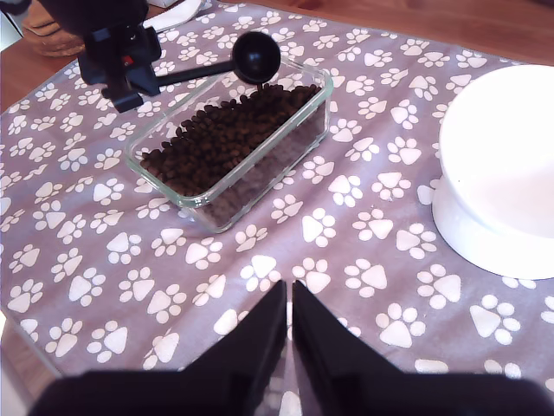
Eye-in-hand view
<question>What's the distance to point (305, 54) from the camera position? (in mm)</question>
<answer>501 mm</answer>
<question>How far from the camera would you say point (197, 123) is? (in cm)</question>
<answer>39.0 cm</answer>
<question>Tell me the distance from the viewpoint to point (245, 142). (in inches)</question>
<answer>14.2 in</answer>
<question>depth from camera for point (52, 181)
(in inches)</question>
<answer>17.6 in</answer>
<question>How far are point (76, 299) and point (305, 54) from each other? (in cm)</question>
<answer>38.1 cm</answer>
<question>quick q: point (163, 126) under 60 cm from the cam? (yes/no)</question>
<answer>Yes</answer>
